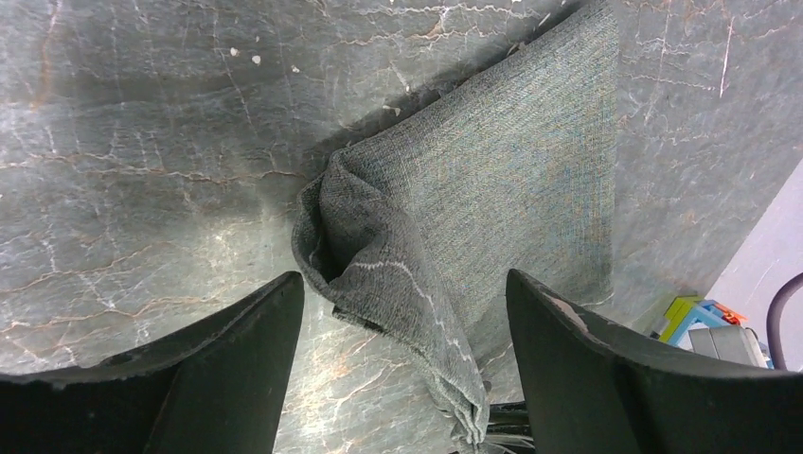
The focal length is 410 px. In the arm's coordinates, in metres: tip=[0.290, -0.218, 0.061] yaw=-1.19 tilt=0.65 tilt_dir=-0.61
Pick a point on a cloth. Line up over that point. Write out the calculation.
Cloth: pixel (464, 198)
Going straight down, the gripper lands at: (402, 279)
Error right in the picture ≈ 0.070 m
Error up in the picture ≈ -0.008 m (measured parallel to the ground, though from here the point appears above the landing spot)
Picture right, in the arm's axes = (cos(yaw), sin(yaw)) = (cos(-1.19), sin(-1.19)) = (0.372, -0.928)
Picture up, in the arm's axes = (-sin(yaw), cos(yaw)) = (0.928, 0.372)
Move = error right × picture right + error up × picture up = 0.070 × (0.372, -0.928) + (-0.008) × (0.928, 0.372) = (0.019, -0.068) m
New position = tip + move = (0.290, -0.218) + (0.019, -0.068) = (0.309, -0.286) m
Distance to move = √(0.019² + (-0.068)²) = 0.071 m
Lined up before moving (within 0.02 m)? 0.071 ≥ 0.02, so no
